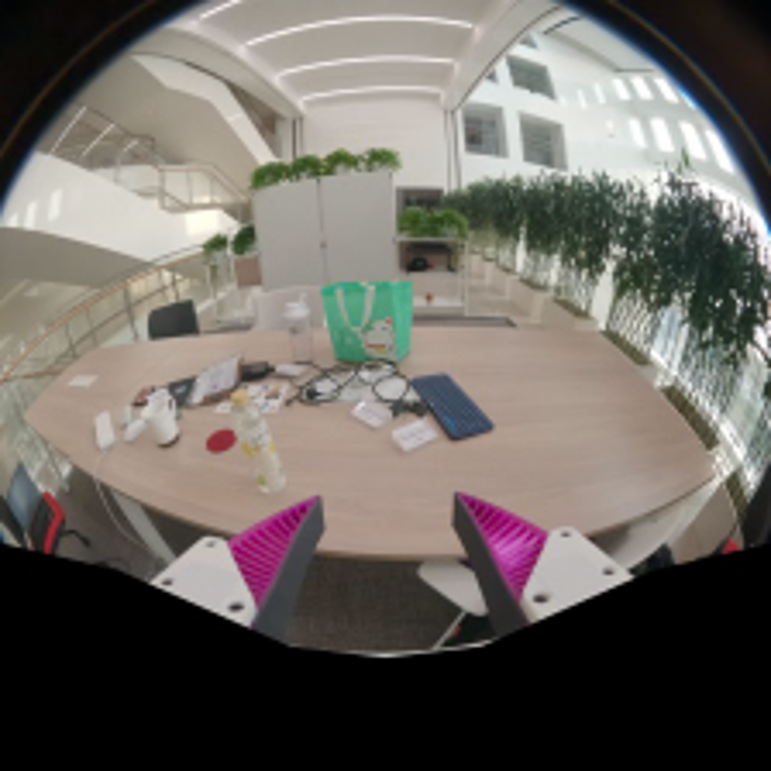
Prompt: Suppose a depth sensor's output is colored so far things are bright and near things are dark. Which of the white chair at pixel 452,586 or the dark blue notebook shows up brighter?
Response: The dark blue notebook

Prompt: Which side edge of the image does the dark chair at pixel 173,318 fail to be nearer to than the dark blue notebook, left or right?
Response: Right

Prompt: If this photo is mirrored horizontally, which side of the dark chair at pixel 173,318 will the white chair at pixel 452,586 be on, right or left?
Response: Left

Prompt: If the photo is trimmed a little at a time from the top, which of the dark blue notebook or the white chair at pixel 452,586 gets cut off first?
Response: The dark blue notebook

Prompt: If the photo is trimmed a little at a time from the bottom, which of the white chair at pixel 452,586 or the dark chair at pixel 173,318 gets cut off first?
Response: The white chair

